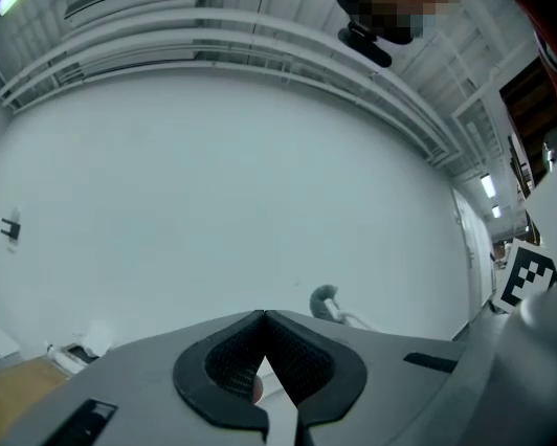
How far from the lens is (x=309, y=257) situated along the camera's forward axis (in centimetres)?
68.5

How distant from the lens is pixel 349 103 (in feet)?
4.355

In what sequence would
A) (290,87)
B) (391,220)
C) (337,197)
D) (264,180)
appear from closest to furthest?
(264,180)
(337,197)
(391,220)
(290,87)

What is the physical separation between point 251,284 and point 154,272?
37.4cm

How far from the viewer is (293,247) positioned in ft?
2.220

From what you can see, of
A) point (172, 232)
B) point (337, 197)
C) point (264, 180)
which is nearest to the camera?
point (172, 232)

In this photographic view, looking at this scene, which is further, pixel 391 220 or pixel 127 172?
pixel 391 220

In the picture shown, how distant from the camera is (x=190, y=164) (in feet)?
2.145

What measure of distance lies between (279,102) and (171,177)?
0.963 metres

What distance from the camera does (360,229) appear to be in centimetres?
83.8

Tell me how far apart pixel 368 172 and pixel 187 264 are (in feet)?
4.008

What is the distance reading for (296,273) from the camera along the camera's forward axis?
0.641 meters

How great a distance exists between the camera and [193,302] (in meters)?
0.476

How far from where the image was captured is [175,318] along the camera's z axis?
1.419 feet

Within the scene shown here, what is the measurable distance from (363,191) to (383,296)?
63.4 cm

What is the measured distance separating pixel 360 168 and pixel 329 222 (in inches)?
21.94

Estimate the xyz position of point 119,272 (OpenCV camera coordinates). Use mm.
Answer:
(-592, 184, 407)

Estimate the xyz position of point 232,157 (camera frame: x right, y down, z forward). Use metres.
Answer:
(-0.220, -0.329, 0.739)

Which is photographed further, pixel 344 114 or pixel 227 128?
pixel 344 114

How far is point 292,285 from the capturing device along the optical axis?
61.9cm

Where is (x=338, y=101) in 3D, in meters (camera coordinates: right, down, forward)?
(0.629, -1.223, 1.358)

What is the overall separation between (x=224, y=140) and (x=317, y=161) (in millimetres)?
540

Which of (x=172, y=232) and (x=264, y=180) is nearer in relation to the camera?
(x=172, y=232)
